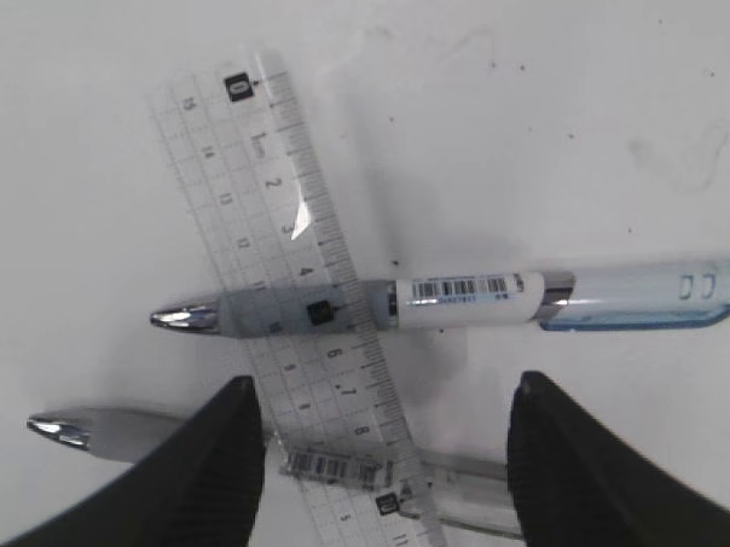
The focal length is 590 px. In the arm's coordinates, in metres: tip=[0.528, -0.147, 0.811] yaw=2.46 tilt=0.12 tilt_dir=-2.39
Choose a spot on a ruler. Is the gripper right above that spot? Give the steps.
Ruler: pixel (291, 278)
Going straight down, the gripper lands at: (381, 355)
Error right in the picture ~ -0.019 m
Error up in the picture ~ 0.019 m
Picture right, in the arm's axes = (cos(yaw), sin(yaw)) = (cos(2.46), sin(2.46)) = (-0.777, 0.630)
Picture up, in the arm's axes = (-sin(yaw), cos(yaw)) = (-0.630, -0.777)
Move = error right * picture right + error up * picture up = -0.019 * (-0.777, 0.630) + 0.019 * (-0.630, -0.777) = (0.003, -0.027) m
Target = tip + move = (0.528, -0.147) + (0.003, -0.027) = (0.531, -0.174) m
Length of the move = sqrt(0.003**2 + (-0.027)**2) = 0.027 m
Lined up (within 0.02 m)? 0.027 >= 0.02, so no
